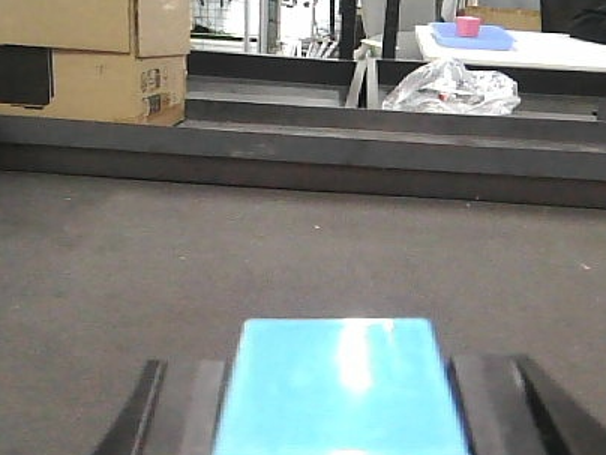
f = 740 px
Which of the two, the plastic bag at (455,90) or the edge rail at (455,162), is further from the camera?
plastic bag

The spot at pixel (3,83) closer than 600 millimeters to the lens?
no

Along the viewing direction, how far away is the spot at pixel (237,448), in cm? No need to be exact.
8

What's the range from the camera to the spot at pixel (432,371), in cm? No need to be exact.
10

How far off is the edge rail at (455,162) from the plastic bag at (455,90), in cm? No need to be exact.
68

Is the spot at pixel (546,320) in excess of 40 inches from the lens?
no

